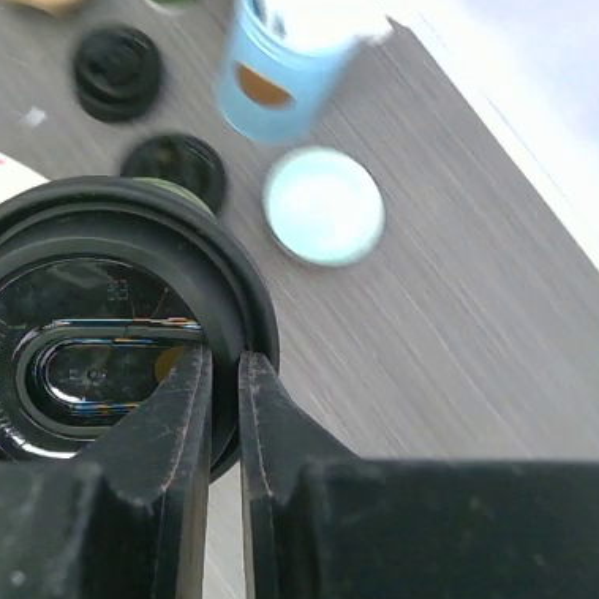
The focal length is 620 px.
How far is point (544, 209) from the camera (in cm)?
66.9
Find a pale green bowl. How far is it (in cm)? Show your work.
Position in the image: (324, 206)
Edge pixels: (263, 206), (384, 206)
Apparent span = 384 - 263 = 121 px
True span ~ 11.4 cm
Depth = focal length * true span / apparent span = 620 * 11.4 / 121 = 58.4 cm
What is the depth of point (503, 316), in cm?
63.0
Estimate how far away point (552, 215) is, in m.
0.669
